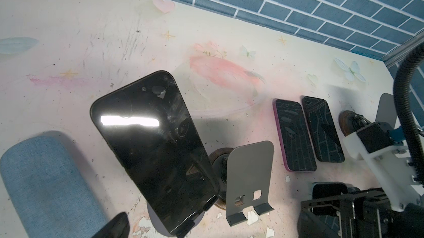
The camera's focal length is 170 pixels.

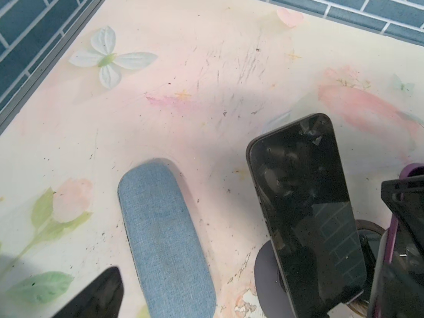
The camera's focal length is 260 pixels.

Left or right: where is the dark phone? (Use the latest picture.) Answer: right
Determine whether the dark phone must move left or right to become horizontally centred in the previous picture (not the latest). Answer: right
